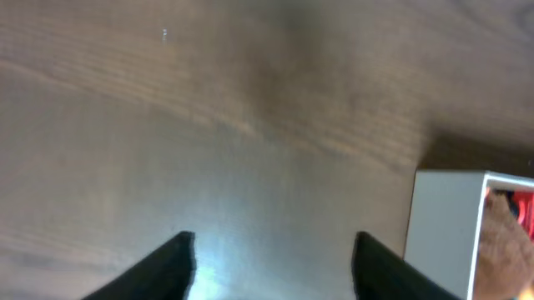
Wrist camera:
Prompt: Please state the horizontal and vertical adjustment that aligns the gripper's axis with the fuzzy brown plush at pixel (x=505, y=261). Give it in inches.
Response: Right: 8.6 in and down: 5.0 in

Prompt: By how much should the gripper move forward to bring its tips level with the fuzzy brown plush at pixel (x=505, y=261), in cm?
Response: Around 10.6 cm

